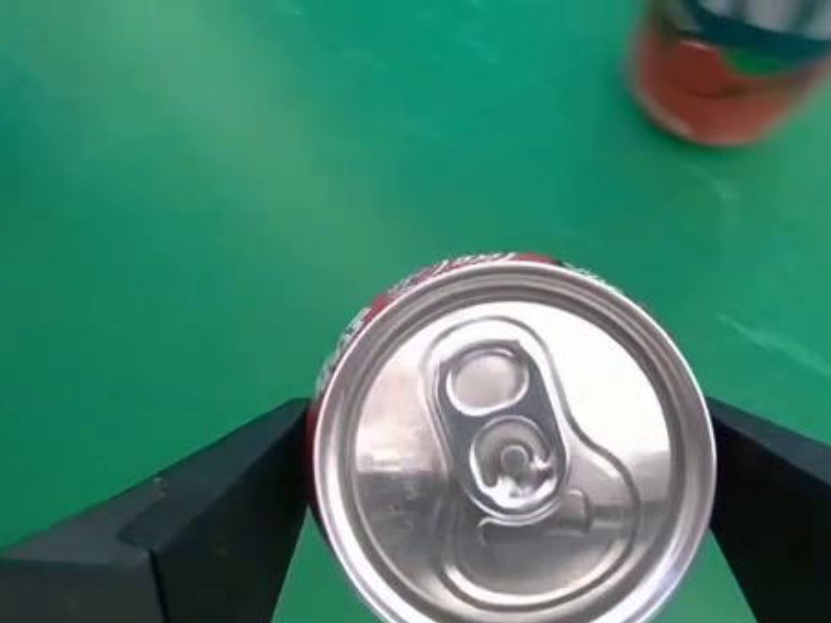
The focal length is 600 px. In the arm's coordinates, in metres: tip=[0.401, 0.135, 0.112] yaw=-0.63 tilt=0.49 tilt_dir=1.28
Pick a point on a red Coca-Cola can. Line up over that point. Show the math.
Red Coca-Cola can: at (513, 456)
Where the gripper would land: (515, 431)
Gap right in the image ≈ 0.002 m
Gap up in the image ≈ -0.002 m
Image right, in the arm's axes = (cos(yaw), sin(yaw)) = (cos(-0.63), sin(-0.63)) = (0.808, -0.589)
Image up, in the arm's axes = (-sin(yaw), cos(yaw)) = (0.589, 0.808)
Move = gap right × image right + gap up × image up = 0.002 × (0.808, -0.589) + (-0.002) × (0.589, 0.808) = (0.000, -0.003) m
Target = tip + move = (0.401, 0.135) + (0.000, -0.003) = (0.401, 0.132) m
Distance to move = √(0.000² + (-0.003)²) = 0.003 m
Lined up before the move (within 0.02 m)? 0.003 < 0.02, so yes
